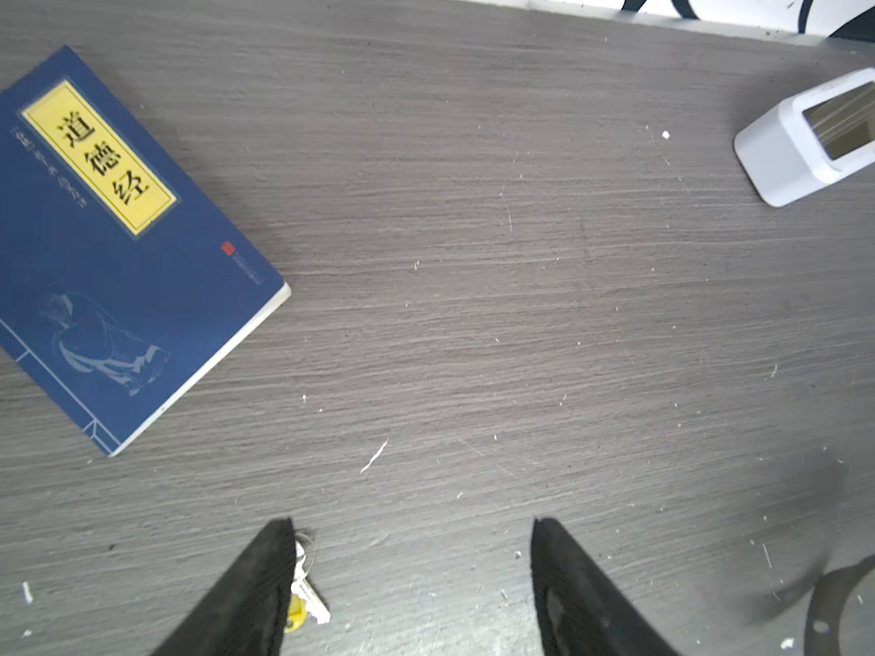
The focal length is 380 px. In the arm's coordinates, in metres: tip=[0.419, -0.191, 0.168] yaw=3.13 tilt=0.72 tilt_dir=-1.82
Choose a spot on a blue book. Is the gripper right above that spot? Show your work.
Blue book: at (46, 210)
Going straight down, the gripper lands at: (354, 469)
Offset right in the image ≈ -0.178 m
Offset up in the image ≈ 0.136 m
Image right, in the arm's axes = (cos(yaw), sin(yaw)) = (cos(3.13), sin(3.13)) = (-1.000, 0.012)
Image up, in the arm's axes = (-sin(yaw), cos(yaw)) = (-0.012, -1.000)
Move = offset right × image right + offset up × image up = -0.178 × (-1.000, 0.012) + 0.136 × (-0.012, -1.000) = (0.176, -0.138) m
Goal = tip + move = (0.419, -0.191) + (0.176, -0.138) = (0.595, -0.329) m
Distance to move = √(0.176² + (-0.138)²) = 0.224 m
Lined up (within 0.02 m)? 0.224 ≥ 0.02, so no
